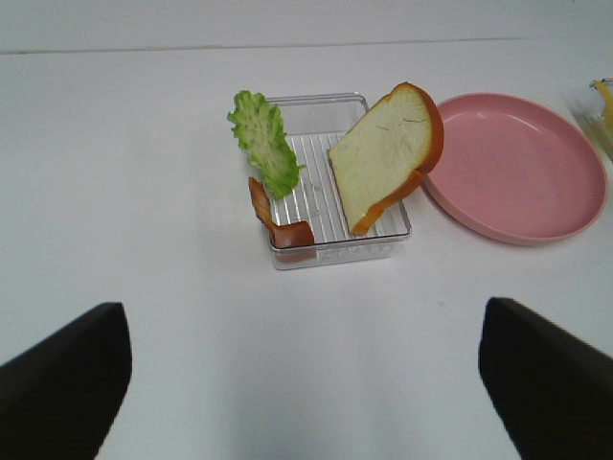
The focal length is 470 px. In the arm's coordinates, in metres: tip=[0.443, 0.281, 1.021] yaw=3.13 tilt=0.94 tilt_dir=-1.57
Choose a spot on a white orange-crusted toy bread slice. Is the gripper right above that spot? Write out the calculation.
White orange-crusted toy bread slice: at (383, 163)
Spot straight below the gripper: (298, 458)
Gap right in the picture ~ 0.078 m
Gap up in the picture ~ 0.244 m
Picture right, in the arm's axes = (cos(yaw), sin(yaw)) = (cos(3.13), sin(3.13)) = (-1.000, 0.012)
Picture up, in the arm's axes = (-sin(yaw), cos(yaw)) = (-0.012, -1.000)
Move = gap right * picture right + gap up * picture up = 0.078 * (-1.000, 0.012) + 0.244 * (-0.012, -1.000) = (-0.081, -0.243) m
New position = tip + move = (0.443, 0.281) + (-0.081, -0.243) = (0.362, 0.038) m
Length of the move = sqrt((-0.081)**2 + (-0.243)**2) = 0.256 m
Lined up (within 0.02 m)? 0.256 >= 0.02, so no
